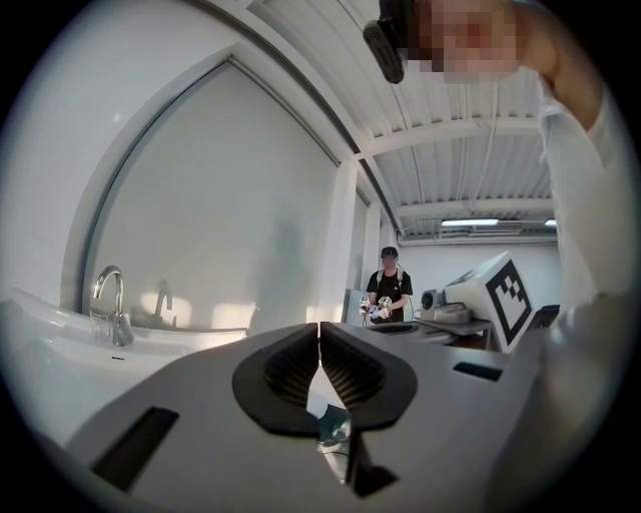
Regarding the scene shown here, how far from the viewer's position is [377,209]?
2262 millimetres

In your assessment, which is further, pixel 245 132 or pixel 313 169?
pixel 313 169

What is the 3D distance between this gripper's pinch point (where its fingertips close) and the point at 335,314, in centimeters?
124.9

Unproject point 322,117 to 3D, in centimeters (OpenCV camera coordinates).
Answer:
(2.7, -124.5, 108.9)

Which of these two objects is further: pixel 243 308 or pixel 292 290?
pixel 292 290

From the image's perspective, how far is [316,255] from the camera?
1.29 metres

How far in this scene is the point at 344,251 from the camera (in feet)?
4.58

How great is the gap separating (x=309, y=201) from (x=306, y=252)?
0.43m

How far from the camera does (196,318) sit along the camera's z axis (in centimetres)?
55.7

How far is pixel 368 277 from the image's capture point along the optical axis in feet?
6.81

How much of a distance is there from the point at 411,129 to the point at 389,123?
243 mm

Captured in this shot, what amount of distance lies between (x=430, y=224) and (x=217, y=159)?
13.196 ft

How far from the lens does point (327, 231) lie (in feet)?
4.67

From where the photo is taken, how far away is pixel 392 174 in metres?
1.98

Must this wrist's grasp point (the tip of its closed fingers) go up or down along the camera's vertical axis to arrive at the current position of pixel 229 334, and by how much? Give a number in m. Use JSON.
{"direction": "down", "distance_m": 0.285}

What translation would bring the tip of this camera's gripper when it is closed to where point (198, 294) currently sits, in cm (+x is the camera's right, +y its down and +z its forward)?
(-56.1, 12.7, 46.6)

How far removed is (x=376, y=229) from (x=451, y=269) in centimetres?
268.0

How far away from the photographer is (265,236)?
890 millimetres

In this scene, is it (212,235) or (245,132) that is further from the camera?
(245,132)

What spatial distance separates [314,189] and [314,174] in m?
0.15

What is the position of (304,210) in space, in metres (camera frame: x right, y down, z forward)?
(-0.112, -0.353, 1.176)

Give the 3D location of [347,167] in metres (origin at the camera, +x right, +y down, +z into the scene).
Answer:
(0.317, -0.989, 1.558)

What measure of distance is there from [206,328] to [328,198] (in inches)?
55.07

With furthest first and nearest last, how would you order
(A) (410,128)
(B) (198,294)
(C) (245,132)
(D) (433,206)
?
(D) (433,206), (A) (410,128), (C) (245,132), (B) (198,294)

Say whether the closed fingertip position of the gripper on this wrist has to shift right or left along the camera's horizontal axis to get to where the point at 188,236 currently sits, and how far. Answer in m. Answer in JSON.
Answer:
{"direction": "left", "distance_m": 0.586}

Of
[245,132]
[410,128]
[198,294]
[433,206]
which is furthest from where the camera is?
[433,206]

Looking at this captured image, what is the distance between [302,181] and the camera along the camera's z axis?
1156mm
